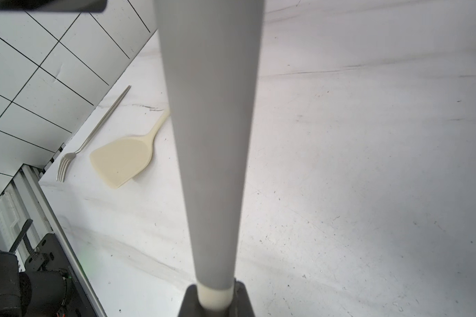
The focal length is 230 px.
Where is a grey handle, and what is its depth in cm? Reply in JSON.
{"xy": [119, 100], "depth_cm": 47.4}
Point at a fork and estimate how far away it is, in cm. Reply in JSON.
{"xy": [68, 157], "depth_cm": 46.7}
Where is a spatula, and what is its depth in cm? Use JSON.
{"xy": [119, 160], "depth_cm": 38.3}
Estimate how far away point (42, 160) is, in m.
0.56
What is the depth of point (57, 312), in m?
0.34
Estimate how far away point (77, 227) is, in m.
0.41
